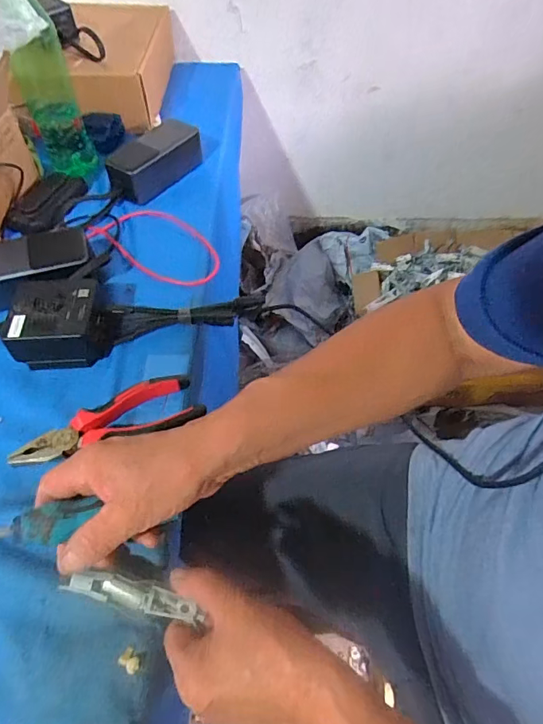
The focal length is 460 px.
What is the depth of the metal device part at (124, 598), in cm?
31.6
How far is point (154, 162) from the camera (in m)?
0.57
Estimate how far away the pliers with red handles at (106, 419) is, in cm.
40.2
